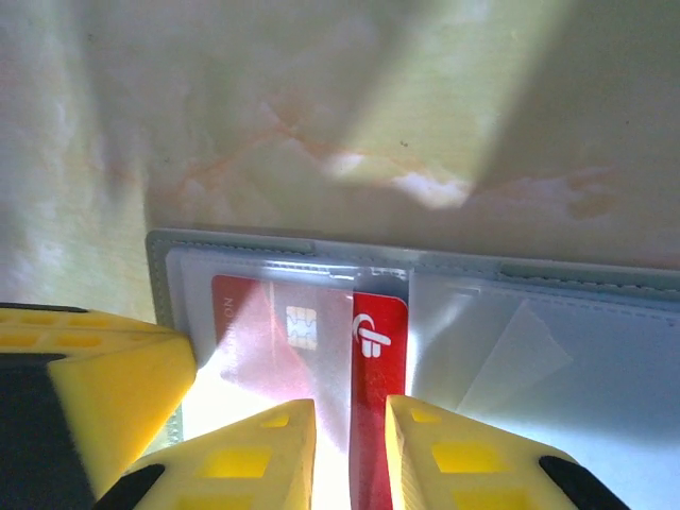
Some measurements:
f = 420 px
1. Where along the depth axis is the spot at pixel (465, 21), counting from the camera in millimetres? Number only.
79
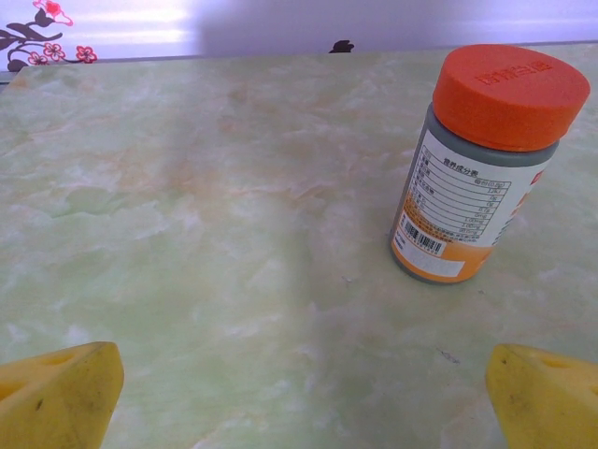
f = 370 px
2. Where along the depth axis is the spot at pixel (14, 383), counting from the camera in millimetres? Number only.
71
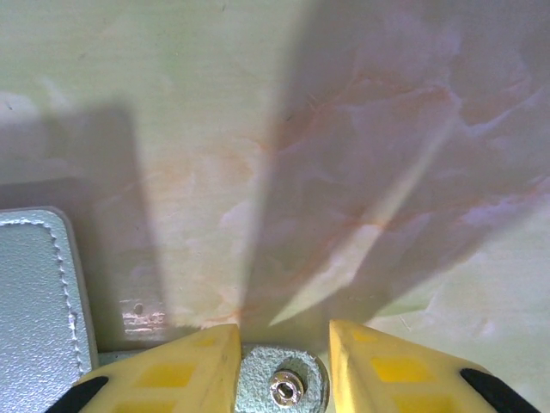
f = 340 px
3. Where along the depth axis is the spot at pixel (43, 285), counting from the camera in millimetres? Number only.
78
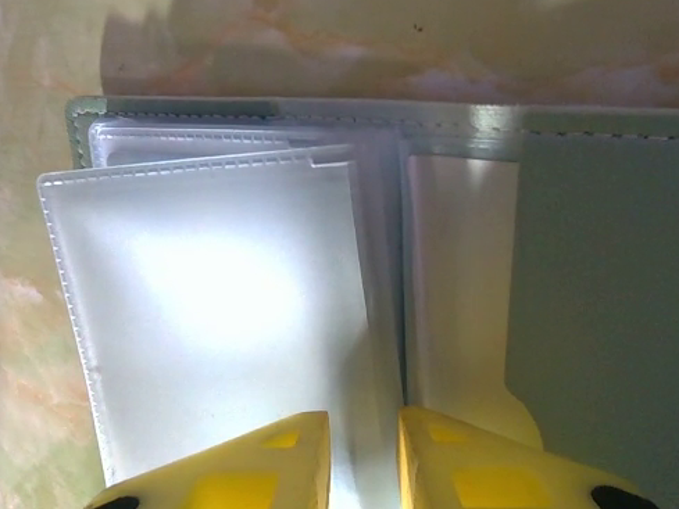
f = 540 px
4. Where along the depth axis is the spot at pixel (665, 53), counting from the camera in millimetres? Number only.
63
